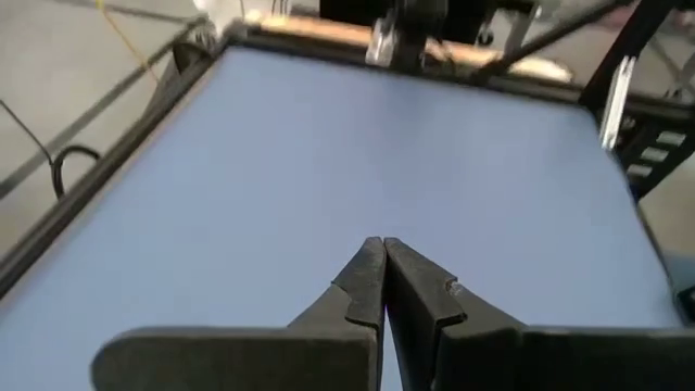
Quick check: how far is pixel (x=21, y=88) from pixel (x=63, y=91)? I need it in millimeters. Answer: Around 212 mm.
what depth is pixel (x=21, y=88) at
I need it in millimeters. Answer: Looks like 1910 mm.
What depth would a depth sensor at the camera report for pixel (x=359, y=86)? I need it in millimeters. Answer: Maybe 685 mm.
